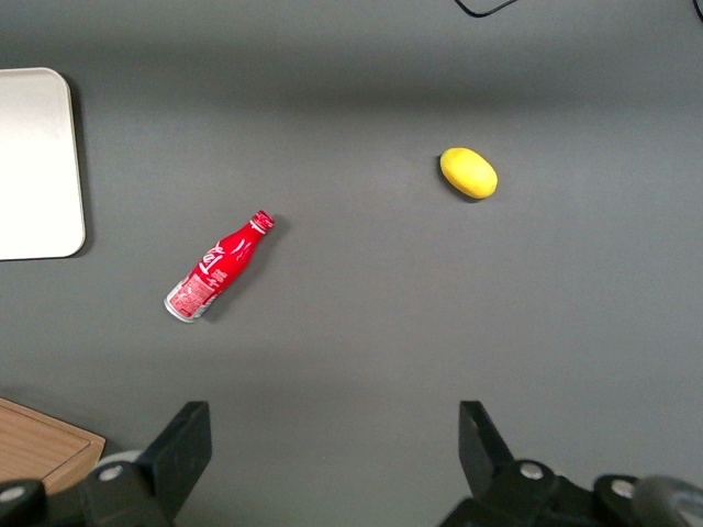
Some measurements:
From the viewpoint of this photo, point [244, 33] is 55.6cm away.
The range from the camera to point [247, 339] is 60.5cm.
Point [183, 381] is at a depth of 61.3cm.
